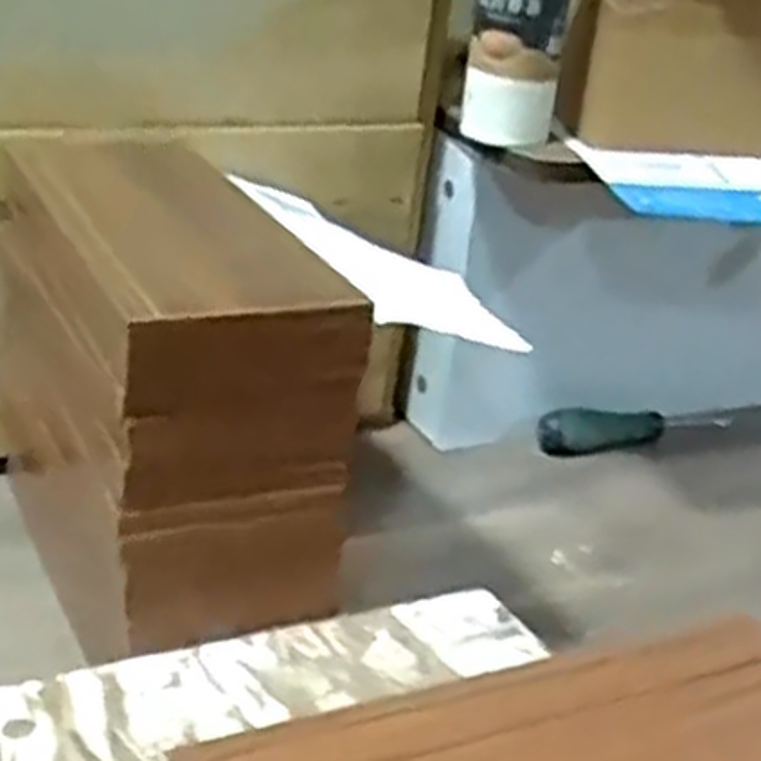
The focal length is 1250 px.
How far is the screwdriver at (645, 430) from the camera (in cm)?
100.2
